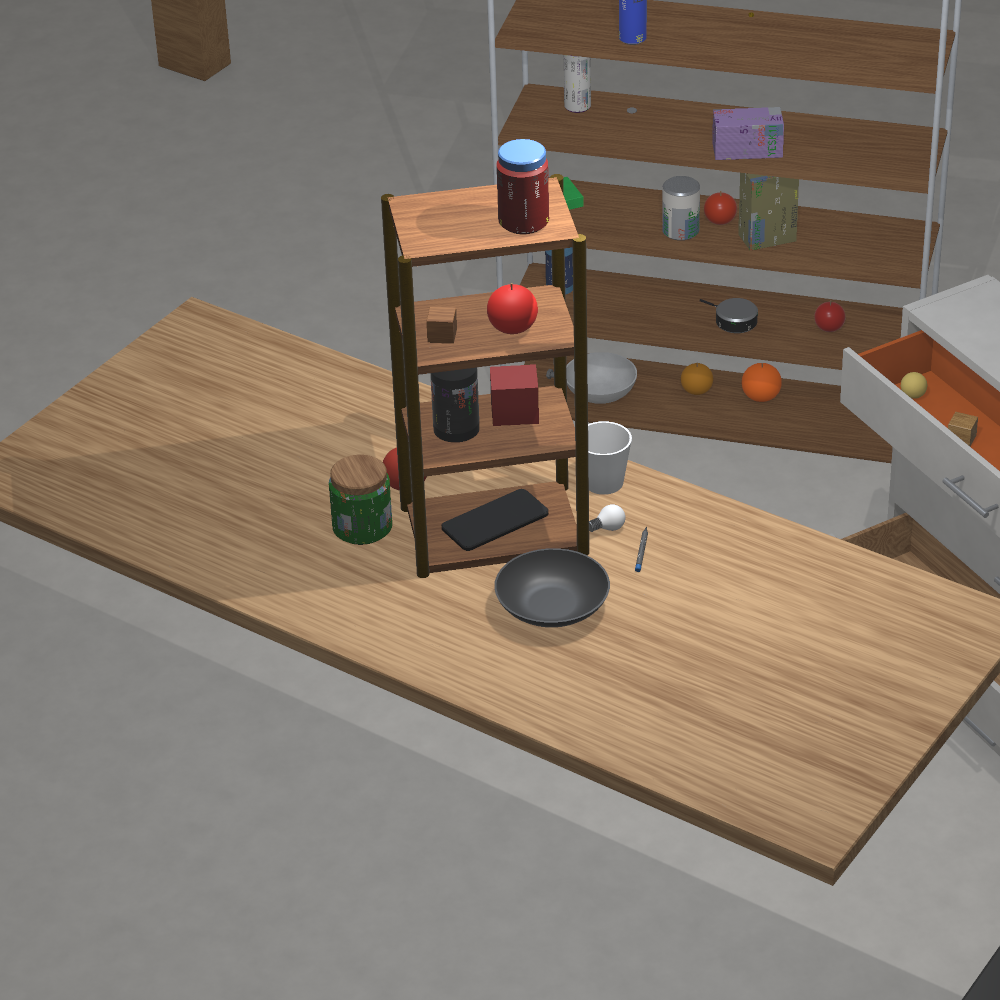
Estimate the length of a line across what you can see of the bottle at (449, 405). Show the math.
Actual span ≈ 6.4 cm
Edges: (432, 406), (478, 404)
Span in the image = √((478 - 432)² + (406 - 404)²) = 46 px
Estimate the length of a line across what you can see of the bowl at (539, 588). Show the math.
Actual span ≈ 16.2 cm
Edges: (494, 588), (609, 588)
Span in the image = 609 - 494 = 115 px
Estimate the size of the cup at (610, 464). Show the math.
Actual span ≈ 10.6 cm
Edges: (610, 422), (610, 493)
Span in the image = 493 - 422 = 71 px
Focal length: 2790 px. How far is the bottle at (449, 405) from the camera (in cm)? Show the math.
Depth = focal length × actual span / span in the image = 2790 × 6.4 / 46 = 388.2 cm
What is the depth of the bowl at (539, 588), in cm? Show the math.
Depth = focal length × actual span / span in the image = 2790 × 16.2 / 115 = 393.0 cm
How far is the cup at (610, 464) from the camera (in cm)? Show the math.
Depth = focal length × actual span / span in the image = 2790 × 10.6 / 71 = 416.5 cm
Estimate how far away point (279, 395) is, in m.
4.350
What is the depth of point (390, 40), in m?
7.143
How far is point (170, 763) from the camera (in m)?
5.045
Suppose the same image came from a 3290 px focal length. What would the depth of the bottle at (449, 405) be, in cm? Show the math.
Depth = focal length × actual span / span in the image = 3290 × 6.4 / 46 = 457.7 cm
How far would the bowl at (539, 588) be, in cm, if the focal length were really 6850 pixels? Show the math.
Depth = focal length × actual span / span in the image = 6850 × 16.2 / 115 = 965.0 cm
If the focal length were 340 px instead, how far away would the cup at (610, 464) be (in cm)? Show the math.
Depth = focal length × actual span / span in the image = 340 × 10.6 / 71 = 50.8 cm
